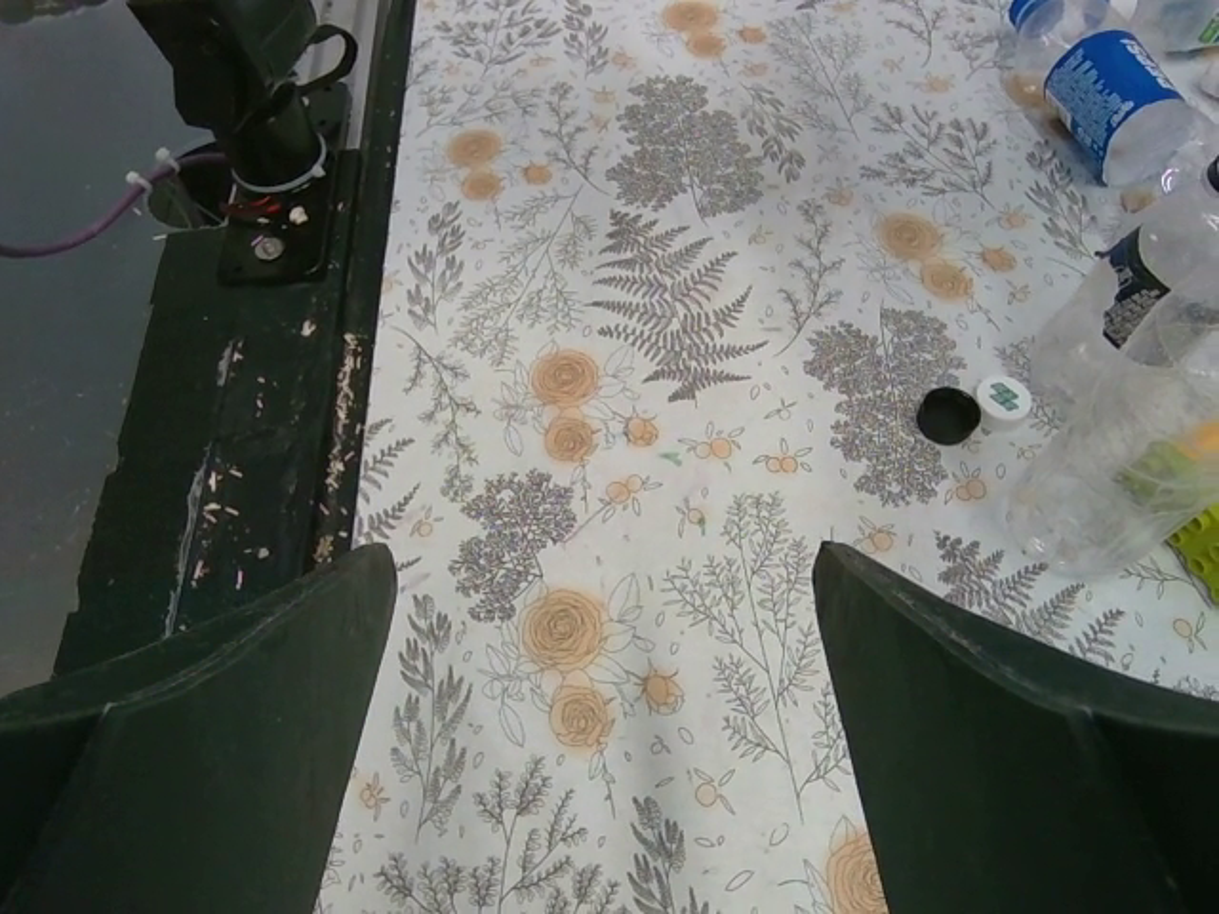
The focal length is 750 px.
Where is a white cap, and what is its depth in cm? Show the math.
Location: (1004, 400)
Endpoints: (979, 403), (1031, 403)
Apparent span = 1031 - 979 = 52 px
Actual span ~ 2.8 cm
Distance from the camera = focal length * actual span / apparent span = 750 * 2.8 / 52 = 40.4 cm
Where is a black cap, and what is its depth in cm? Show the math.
Location: (949, 414)
Endpoints: (917, 416), (979, 416)
Apparent span = 979 - 917 = 62 px
Actual span ~ 3.1 cm
Distance from the camera = focal length * actual span / apparent span = 750 * 3.1 / 62 = 37.5 cm
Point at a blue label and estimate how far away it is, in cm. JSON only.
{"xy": [1107, 77], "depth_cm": 45.3}
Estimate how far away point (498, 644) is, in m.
0.357
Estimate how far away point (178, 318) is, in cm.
46.9
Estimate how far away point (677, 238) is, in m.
0.478
